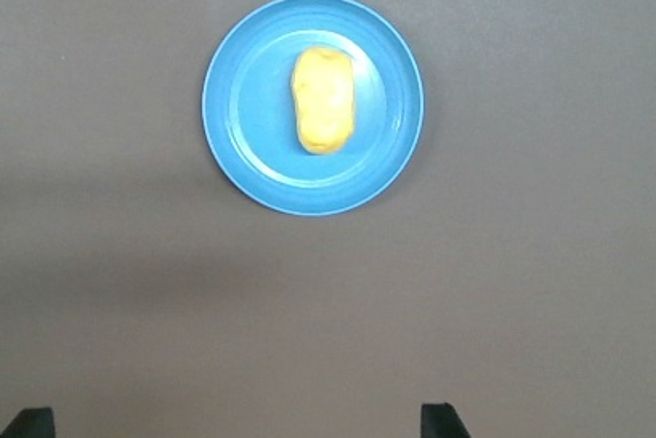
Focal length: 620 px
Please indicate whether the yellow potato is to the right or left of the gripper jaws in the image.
right
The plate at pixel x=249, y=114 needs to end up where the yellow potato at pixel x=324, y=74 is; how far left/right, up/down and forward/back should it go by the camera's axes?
66 millimetres to the right, 29 millimetres up, 43 millimetres back
